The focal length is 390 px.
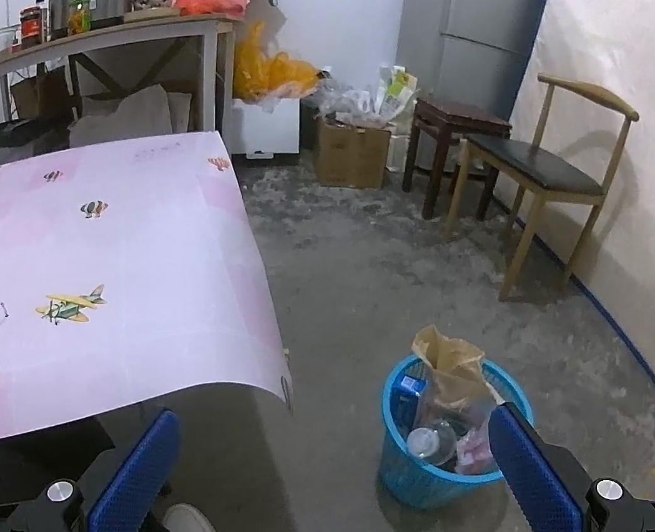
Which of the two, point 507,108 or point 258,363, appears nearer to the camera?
point 258,363

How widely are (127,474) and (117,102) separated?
1754 millimetres

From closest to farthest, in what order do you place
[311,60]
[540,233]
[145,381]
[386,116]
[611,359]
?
[145,381]
[611,359]
[540,233]
[386,116]
[311,60]

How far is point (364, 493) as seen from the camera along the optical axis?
60.5 cm

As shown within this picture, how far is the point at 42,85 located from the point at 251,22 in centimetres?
111.5

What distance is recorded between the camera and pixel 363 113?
1569 mm

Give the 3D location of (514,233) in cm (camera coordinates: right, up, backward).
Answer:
(79.8, 15.5, -150.3)

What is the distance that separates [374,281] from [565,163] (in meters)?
0.792

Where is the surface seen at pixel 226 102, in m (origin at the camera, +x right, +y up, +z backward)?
(-0.424, 0.700, -1.490)

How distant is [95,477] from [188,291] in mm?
246

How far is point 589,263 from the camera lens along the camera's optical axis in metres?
1.174

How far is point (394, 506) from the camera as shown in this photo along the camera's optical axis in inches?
22.97

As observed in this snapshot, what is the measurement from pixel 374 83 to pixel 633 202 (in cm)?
168.1

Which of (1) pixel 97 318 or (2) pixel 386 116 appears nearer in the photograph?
(1) pixel 97 318

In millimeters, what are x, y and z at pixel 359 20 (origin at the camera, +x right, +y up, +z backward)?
(178, 1471, -1946)

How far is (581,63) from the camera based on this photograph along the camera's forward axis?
3.759ft

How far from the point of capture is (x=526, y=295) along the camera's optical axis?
3.784ft

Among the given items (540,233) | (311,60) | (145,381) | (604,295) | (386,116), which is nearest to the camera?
(145,381)

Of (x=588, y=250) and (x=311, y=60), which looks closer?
(x=588, y=250)

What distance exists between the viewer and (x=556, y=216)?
4.396 ft

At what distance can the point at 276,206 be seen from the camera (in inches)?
57.70

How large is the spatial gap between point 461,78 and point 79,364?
6.264 ft

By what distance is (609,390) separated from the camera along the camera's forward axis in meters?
0.828
